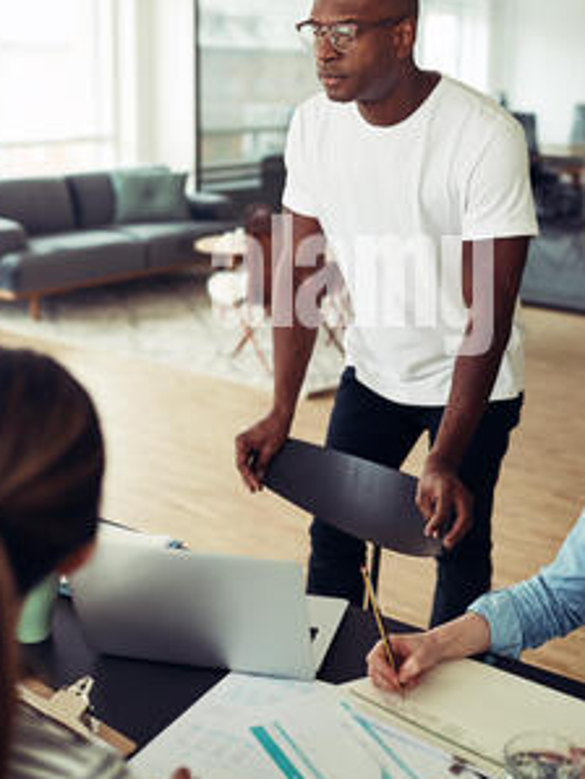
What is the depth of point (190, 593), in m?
1.369
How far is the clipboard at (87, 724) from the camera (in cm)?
127.1
